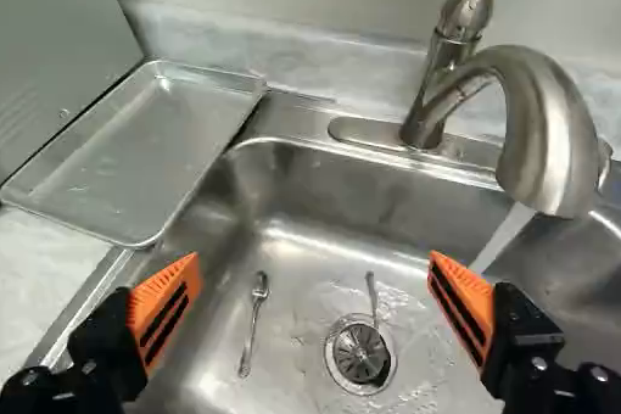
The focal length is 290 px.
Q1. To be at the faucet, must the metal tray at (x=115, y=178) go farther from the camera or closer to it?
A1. Closer

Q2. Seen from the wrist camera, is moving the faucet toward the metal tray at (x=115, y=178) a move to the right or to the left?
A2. Left

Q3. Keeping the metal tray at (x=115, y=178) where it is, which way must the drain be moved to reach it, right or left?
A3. Left

